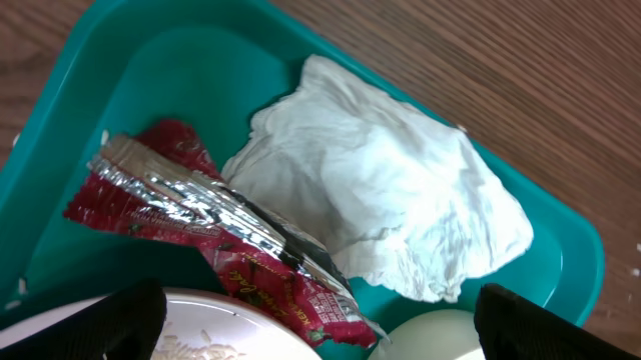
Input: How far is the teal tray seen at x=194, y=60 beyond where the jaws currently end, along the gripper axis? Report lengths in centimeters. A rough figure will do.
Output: The teal tray is 7 centimetres ahead.
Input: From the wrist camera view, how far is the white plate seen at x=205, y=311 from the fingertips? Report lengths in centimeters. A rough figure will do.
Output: 7 centimetres.
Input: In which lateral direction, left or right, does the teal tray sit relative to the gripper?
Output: For the teal tray, it's left.
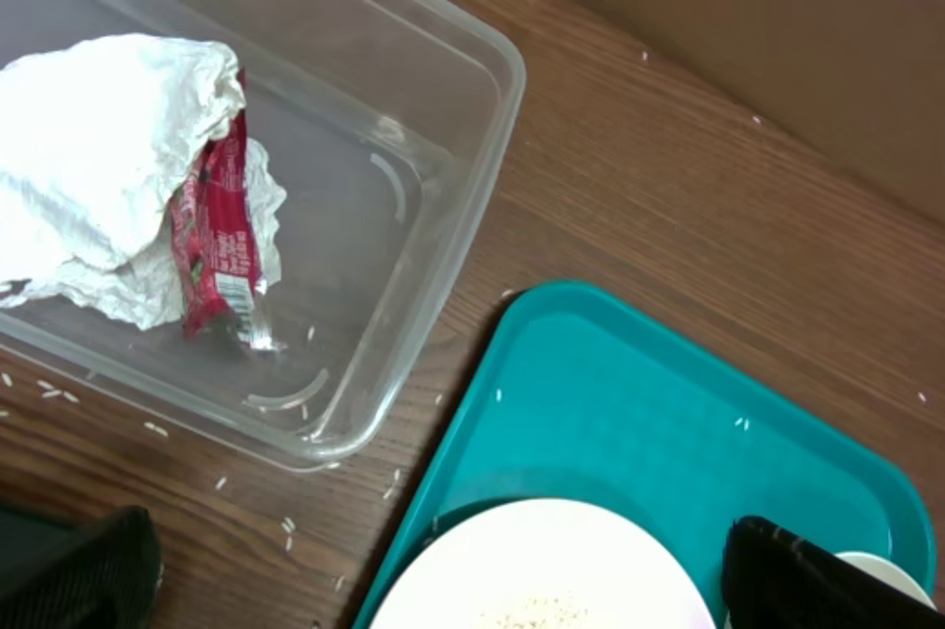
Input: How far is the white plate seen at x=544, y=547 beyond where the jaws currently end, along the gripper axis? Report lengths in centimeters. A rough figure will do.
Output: The white plate seen at x=544, y=547 is 14 centimetres ahead.
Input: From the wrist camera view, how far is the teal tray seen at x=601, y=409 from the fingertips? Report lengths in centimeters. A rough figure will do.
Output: 25 centimetres.
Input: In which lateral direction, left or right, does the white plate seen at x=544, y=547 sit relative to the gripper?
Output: For the white plate seen at x=544, y=547, it's right.
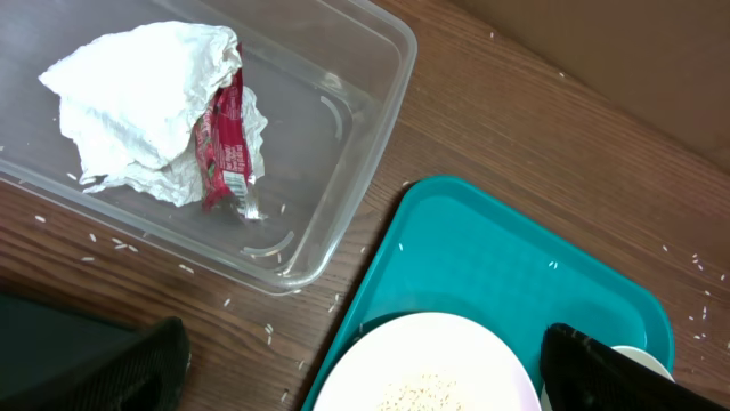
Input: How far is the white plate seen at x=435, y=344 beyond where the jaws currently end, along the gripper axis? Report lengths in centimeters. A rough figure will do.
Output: The white plate seen at x=435, y=344 is 14 centimetres ahead.
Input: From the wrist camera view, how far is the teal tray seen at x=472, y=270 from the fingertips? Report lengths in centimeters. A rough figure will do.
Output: 25 centimetres.
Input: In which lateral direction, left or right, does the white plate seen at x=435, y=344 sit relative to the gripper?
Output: For the white plate seen at x=435, y=344, it's right.
